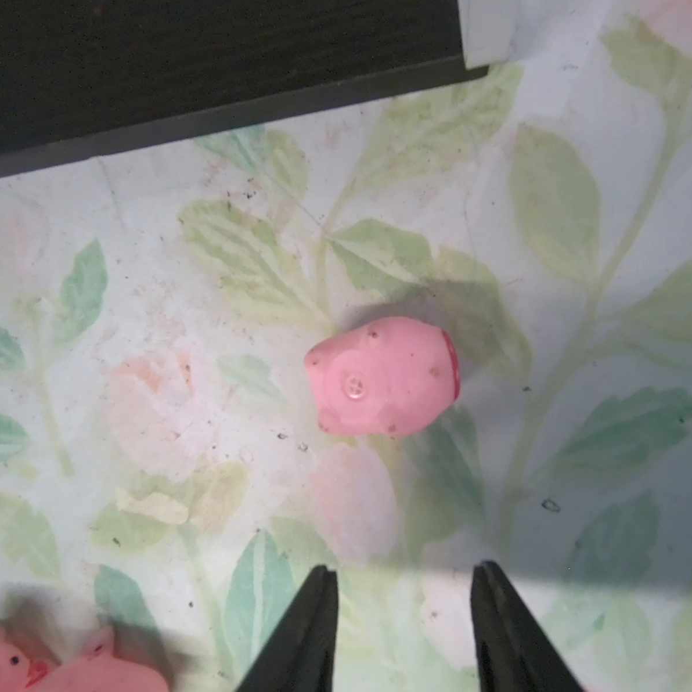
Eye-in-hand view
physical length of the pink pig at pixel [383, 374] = 4.1 cm
